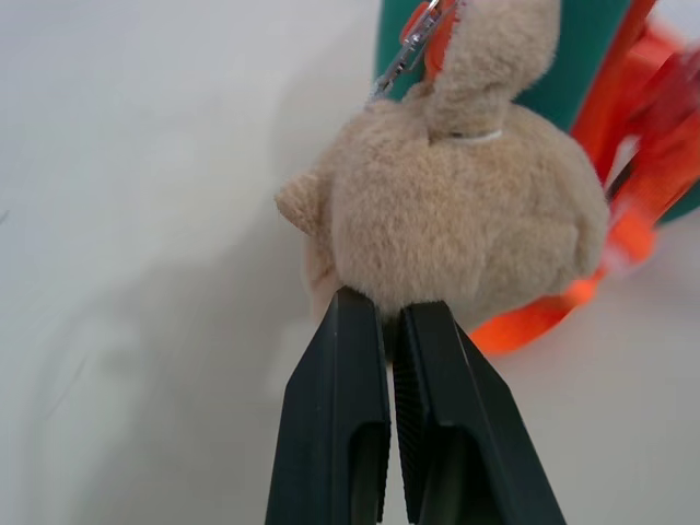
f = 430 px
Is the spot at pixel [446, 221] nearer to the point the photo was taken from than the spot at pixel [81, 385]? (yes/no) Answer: Yes.
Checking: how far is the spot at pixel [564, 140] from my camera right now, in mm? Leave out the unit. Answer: 95
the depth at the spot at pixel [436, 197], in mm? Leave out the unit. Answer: 86
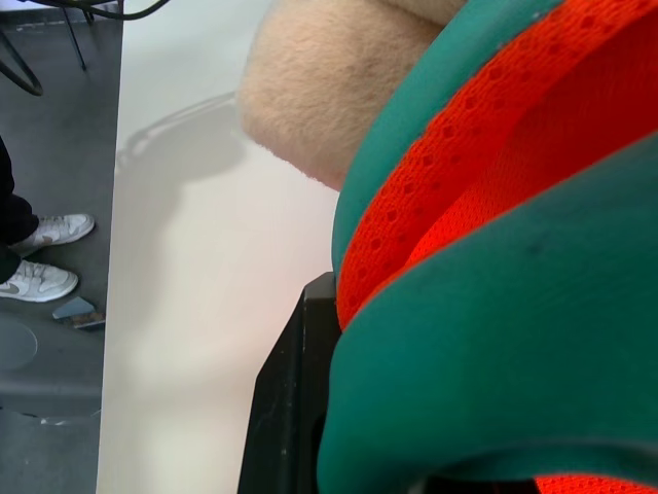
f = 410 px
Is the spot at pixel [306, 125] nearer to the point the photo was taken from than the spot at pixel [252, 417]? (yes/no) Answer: No.
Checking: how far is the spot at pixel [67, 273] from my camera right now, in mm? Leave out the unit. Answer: 957
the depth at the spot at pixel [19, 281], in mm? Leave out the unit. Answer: 902
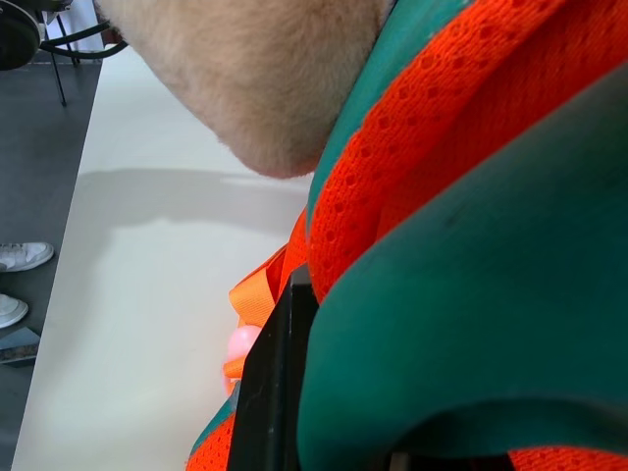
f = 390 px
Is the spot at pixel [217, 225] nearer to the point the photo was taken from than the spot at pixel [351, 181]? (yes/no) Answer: No.
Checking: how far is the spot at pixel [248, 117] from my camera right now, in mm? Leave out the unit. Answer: 70
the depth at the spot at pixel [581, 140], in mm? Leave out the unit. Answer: 43
